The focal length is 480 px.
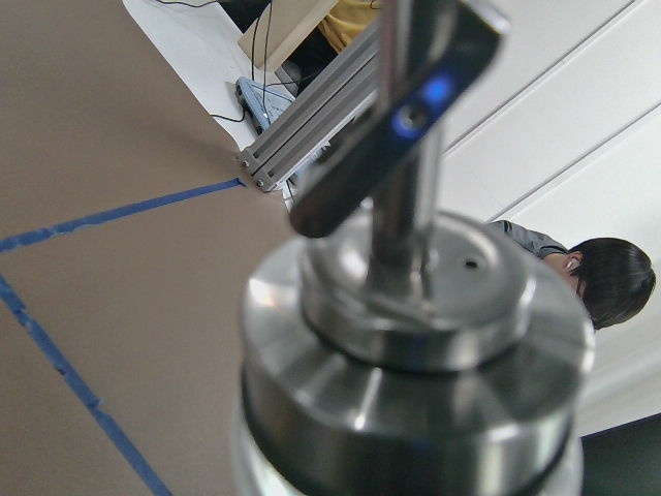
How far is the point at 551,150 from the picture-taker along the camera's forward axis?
226.1 centimetres

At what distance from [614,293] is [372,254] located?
1204 mm

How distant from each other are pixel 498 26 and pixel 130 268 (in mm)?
383

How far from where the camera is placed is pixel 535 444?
0.346 feet

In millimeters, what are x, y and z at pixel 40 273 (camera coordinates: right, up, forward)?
(-209, -19, 343)

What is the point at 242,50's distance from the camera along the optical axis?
4.180 feet

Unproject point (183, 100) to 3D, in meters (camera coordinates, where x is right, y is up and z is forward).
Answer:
(-0.202, 0.199, 0.652)

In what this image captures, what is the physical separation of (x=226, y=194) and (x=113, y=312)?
253 mm

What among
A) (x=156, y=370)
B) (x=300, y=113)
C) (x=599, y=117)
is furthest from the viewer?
(x=599, y=117)

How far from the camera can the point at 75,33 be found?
21.81 inches

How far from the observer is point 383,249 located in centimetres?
11.7

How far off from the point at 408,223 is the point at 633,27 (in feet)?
8.137

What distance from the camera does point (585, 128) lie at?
2190mm

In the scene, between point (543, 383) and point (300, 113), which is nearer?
point (543, 383)

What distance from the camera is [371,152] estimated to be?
100mm

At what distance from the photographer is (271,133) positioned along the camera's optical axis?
24.65 inches

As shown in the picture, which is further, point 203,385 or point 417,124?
point 203,385

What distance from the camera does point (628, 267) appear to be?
112.7 cm

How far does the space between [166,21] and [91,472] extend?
0.977m

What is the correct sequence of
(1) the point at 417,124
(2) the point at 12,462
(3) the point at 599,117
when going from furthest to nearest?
(3) the point at 599,117 > (2) the point at 12,462 > (1) the point at 417,124

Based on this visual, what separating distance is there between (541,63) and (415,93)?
2425mm

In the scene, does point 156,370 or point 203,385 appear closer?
point 156,370

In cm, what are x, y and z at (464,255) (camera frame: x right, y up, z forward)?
(3.5, -0.2, 12.5)
